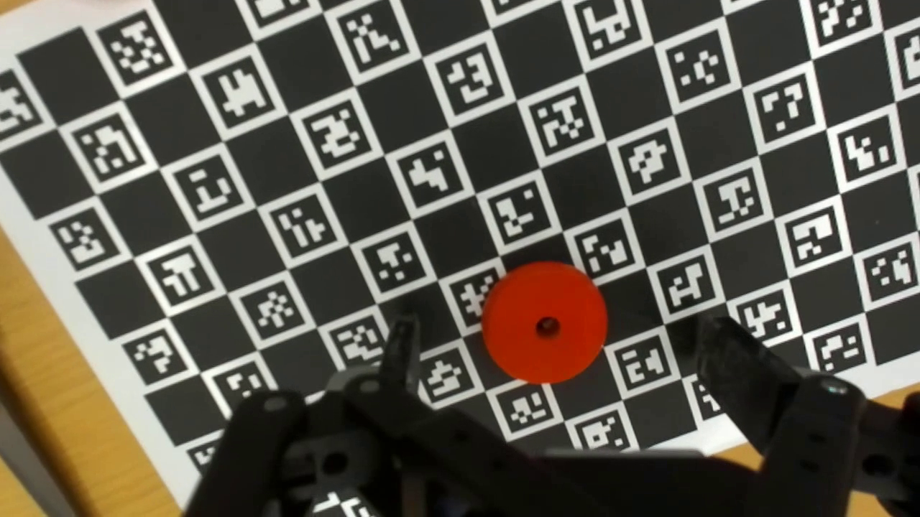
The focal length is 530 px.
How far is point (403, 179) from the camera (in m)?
0.151
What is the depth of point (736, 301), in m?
0.163
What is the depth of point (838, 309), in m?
0.164
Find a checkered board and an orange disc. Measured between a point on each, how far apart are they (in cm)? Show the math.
Checkered board: at (292, 164), depth ≈ 14.9 cm
Orange disc: at (544, 313), depth ≈ 15.2 cm
Offset across the image ≈ 8.3 cm
Depth offset = 15.2 - 14.9 = 0.3 cm
Straight-line distance = sqrt(offset across the image^2 + depth offset^2) = sqrt(8.3^2 + 0.3^2) = 8.3 cm
